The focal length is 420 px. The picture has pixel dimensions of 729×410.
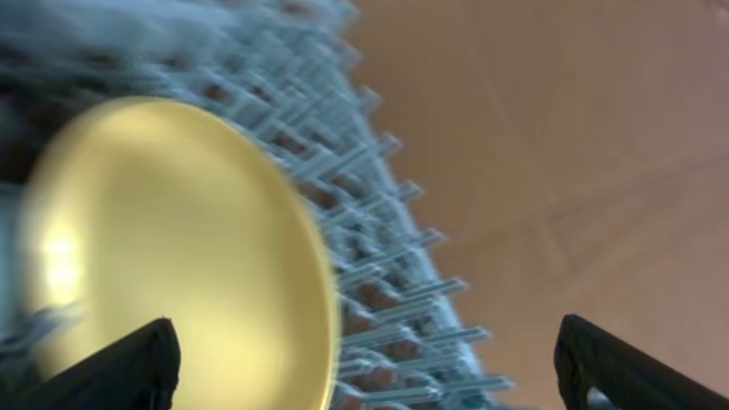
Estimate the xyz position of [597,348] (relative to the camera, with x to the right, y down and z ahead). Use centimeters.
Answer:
(4.4, 2.7, 8.0)

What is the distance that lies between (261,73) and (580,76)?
0.32m

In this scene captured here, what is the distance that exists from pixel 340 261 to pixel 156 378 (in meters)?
0.33

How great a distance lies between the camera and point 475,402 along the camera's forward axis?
41.7 cm

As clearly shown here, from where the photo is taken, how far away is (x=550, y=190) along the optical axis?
459 millimetres

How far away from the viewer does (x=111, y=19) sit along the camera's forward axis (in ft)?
0.94

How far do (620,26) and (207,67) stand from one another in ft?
1.26

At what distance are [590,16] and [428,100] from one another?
0.19 meters

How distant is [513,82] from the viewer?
461 millimetres

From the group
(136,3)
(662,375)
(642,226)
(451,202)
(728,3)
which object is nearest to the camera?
(662,375)

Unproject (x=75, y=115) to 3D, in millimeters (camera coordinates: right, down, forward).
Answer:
(-202, -63, 286)

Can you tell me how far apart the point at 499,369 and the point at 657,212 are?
0.26 m

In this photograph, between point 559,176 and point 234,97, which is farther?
point 559,176

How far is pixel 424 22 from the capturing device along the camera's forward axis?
1.663 feet

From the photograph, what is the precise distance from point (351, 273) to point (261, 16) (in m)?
0.26

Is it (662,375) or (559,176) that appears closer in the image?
(662,375)

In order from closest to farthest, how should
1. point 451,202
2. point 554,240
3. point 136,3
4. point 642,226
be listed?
point 136,3 < point 642,226 < point 554,240 < point 451,202

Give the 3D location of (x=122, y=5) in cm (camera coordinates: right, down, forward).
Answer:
(-17.3, -14.3, 29.2)

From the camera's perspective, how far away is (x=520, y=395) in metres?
0.53

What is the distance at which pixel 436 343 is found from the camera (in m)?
0.45

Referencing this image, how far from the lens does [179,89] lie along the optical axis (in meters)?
0.35

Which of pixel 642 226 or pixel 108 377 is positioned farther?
pixel 642 226

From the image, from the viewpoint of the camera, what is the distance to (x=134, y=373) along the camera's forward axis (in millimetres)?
78
